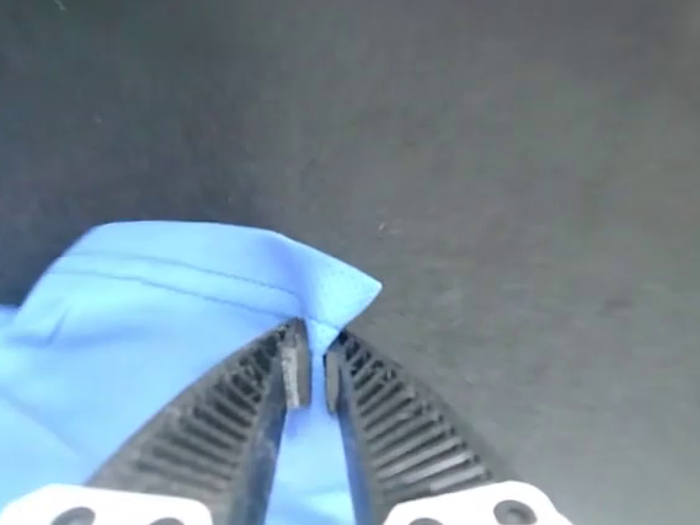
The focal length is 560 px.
**what depth is the blue shirt at column 129, row 319 at
(Unit: inches) Reply in plain English.**
Its depth is about 6.4 inches.

**Distance of the spot at column 677, row 349 from the lens (inches)? Reply in plain English.**
About 8.7 inches.

**For the spot at column 95, row 521 and the spot at column 447, row 220, which is farther from the camera? Reply in plain English.**
The spot at column 447, row 220, by depth.

**Let me know whether the spot at column 536, row 373 is farther from the camera than 12 inches.**
no

**Estimate the distance between the camera and the spot at column 380, row 105. (Unit: inches) Reply in plain English.**
Roughly 7.9 inches.

**Compare the depth of the spot at column 396, row 400 and the spot at column 210, row 159. Which is farther? Reply in plain English.**
The spot at column 210, row 159.

